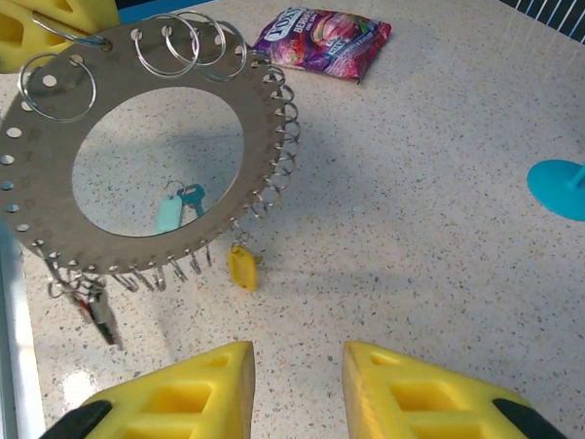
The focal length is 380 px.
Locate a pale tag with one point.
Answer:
(170, 211)

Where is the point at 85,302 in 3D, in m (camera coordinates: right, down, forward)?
(-0.109, 0.043, 0.198)

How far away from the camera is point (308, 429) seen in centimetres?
24.5

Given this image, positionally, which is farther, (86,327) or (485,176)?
(485,176)

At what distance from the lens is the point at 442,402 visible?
70 millimetres

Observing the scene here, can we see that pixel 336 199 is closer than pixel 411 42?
Yes

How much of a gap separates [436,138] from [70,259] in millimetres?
358

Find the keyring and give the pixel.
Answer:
(264, 118)

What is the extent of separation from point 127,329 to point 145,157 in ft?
0.606

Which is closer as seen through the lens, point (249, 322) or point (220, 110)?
point (249, 322)

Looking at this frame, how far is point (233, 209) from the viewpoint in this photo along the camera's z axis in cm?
20.8

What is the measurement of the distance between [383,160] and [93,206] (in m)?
0.284

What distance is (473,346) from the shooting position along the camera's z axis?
27.4cm

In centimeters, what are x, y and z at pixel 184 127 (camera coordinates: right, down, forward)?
(-11.9, -10.2, 42.1)

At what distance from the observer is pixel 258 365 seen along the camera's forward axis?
27.0 centimetres

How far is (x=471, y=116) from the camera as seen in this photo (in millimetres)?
422

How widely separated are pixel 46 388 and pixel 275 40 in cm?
42.6

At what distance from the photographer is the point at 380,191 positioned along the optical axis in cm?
36.1

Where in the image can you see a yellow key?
[241, 268]

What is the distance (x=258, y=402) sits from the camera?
25.5cm
